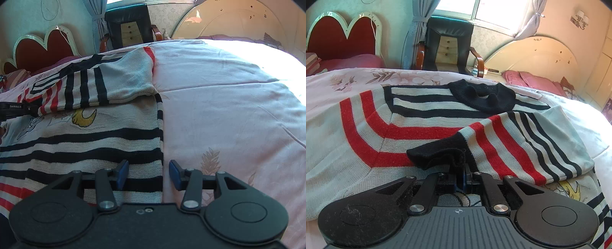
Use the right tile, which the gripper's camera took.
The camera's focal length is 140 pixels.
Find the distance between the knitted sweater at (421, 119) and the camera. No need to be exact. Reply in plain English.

The depth is 19 cm.

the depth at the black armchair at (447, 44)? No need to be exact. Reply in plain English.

Depth: 116 cm.

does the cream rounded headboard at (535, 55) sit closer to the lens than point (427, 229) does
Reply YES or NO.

NO.

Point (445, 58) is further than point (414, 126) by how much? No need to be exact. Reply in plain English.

Depth difference is 105 cm.

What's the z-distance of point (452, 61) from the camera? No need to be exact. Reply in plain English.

128 cm, roughly.

